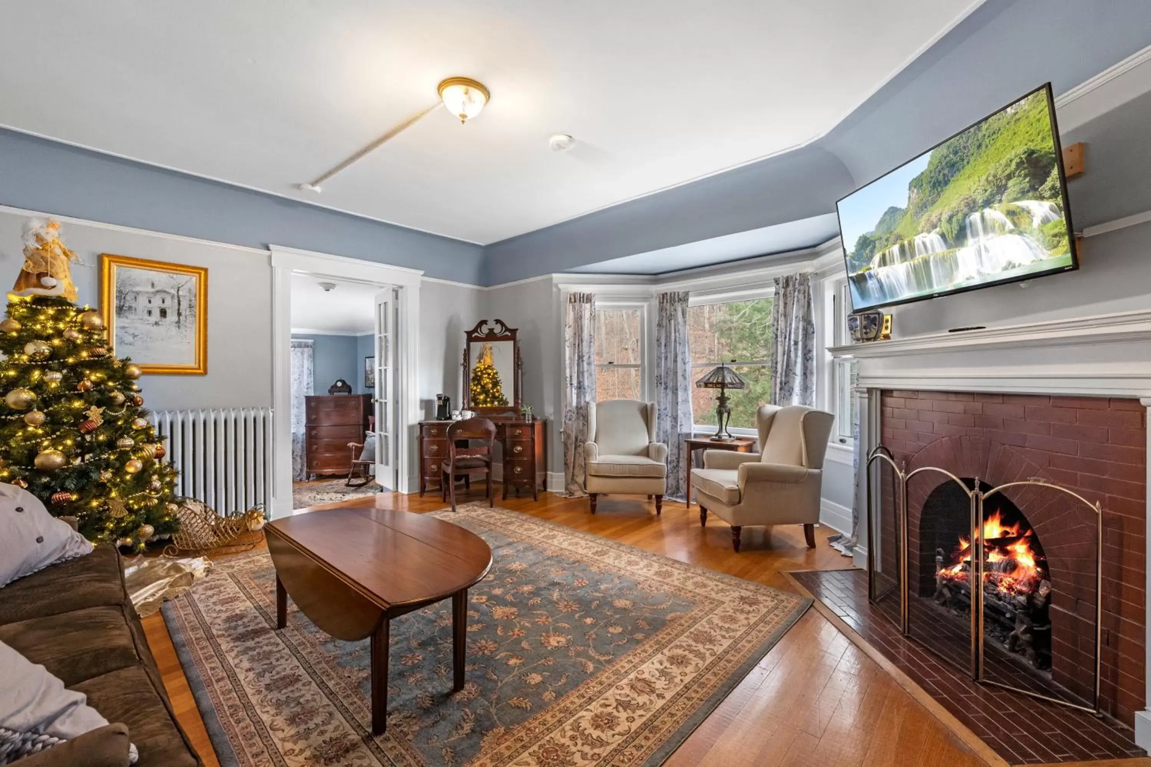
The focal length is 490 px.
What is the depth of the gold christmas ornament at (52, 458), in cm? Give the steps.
Edges: (33, 459), (66, 459)
Real size: about 17.0 cm
Size in pixels = 66 - 33 = 33 px
Depth = focal length * real size / size in pixels = 490 * 17.0 / 33 = 252.4 cm
